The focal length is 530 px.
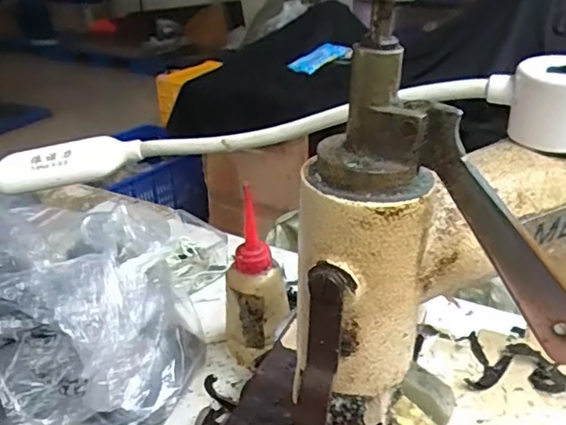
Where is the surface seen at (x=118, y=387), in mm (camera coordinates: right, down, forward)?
(-126, 135, 414)

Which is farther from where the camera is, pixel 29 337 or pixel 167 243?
pixel 167 243

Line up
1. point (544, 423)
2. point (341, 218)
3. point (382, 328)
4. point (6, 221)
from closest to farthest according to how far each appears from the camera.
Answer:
point (341, 218) < point (382, 328) < point (544, 423) < point (6, 221)

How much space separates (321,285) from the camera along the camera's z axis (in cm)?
18.5

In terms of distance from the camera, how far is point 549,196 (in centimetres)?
22.0

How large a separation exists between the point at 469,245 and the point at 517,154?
0.188ft

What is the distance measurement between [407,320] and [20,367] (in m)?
0.342

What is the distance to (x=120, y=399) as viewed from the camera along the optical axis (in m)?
0.417

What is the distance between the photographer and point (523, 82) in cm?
22.9

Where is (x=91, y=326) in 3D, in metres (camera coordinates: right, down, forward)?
(-0.152, 0.090, 0.427)

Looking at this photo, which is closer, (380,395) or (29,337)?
(380,395)

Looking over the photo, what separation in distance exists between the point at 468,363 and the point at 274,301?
0.642 feet

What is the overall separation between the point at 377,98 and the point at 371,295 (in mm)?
68

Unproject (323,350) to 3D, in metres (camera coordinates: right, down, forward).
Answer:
(0.015, 0.050, 0.192)

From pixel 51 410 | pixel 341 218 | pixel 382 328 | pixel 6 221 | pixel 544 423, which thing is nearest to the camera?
pixel 341 218

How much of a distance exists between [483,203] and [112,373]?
0.356 m

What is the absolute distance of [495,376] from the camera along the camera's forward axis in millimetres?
321

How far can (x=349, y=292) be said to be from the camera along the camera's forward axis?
182 mm

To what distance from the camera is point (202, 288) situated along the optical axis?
62.2 centimetres

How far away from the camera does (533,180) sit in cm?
22.2

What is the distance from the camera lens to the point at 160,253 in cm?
50.0

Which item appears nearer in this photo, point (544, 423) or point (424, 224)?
point (424, 224)

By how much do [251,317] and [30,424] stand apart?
7.57 inches
